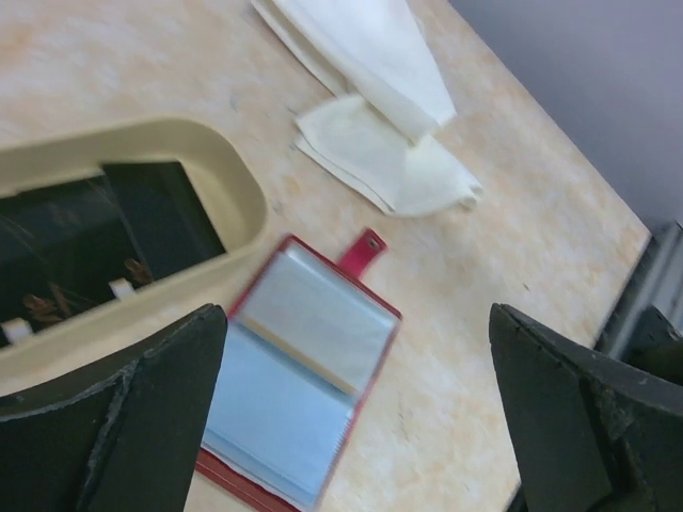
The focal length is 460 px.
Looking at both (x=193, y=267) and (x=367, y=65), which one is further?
(x=367, y=65)

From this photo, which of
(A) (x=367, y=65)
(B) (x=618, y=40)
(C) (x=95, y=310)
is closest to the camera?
(C) (x=95, y=310)

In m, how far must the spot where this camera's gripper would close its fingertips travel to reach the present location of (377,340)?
0.17

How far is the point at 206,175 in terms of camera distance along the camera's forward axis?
0.32m

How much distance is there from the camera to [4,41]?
0.30m

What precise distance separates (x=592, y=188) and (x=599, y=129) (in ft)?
0.42

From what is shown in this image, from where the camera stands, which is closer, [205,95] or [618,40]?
[205,95]

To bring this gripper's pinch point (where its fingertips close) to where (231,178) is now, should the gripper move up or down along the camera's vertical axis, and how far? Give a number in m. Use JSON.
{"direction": "up", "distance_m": 0.071}

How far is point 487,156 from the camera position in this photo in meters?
0.50

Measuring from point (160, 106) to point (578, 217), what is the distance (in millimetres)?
458

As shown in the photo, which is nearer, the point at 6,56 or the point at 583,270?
the point at 6,56

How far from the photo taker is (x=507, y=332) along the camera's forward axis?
0.13 m

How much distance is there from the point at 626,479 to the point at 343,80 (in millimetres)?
406

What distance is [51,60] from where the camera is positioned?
31.2 centimetres

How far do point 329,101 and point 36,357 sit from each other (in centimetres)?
30.6

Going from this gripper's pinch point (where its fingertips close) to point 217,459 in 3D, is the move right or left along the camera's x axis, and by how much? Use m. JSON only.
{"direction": "left", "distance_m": 0.069}

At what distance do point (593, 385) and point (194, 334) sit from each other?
0.09 m

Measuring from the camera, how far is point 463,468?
0.31m

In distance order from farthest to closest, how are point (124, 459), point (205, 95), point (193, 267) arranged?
point (205, 95)
point (193, 267)
point (124, 459)

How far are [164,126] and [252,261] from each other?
10.1cm

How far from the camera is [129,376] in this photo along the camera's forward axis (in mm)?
90

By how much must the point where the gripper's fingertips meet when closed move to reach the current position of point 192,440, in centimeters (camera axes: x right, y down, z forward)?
(-4.4, 2.9, -2.8)

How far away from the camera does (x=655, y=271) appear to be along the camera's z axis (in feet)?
1.81

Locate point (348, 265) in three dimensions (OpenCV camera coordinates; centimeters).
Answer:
(0.5, 0.7, 34.0)

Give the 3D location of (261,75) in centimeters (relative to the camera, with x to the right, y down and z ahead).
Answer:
(-6.8, -15.5, 39.7)

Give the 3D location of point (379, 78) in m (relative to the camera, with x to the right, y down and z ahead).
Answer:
(0.033, -0.155, 0.401)

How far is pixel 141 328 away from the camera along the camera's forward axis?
0.26 metres
